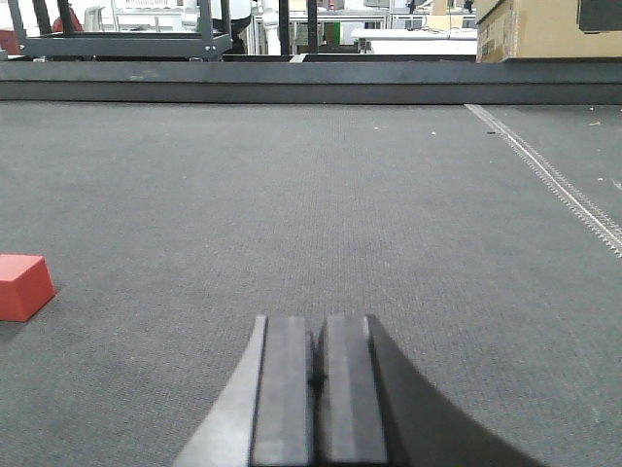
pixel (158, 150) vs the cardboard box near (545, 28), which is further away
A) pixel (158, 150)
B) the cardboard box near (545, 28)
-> B
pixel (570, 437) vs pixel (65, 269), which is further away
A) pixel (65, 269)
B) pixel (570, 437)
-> A
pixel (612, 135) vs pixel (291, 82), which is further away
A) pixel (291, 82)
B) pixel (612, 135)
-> A
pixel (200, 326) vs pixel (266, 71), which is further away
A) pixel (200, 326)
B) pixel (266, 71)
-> B
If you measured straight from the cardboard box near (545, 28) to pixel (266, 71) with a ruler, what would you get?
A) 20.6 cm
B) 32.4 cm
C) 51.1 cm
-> C
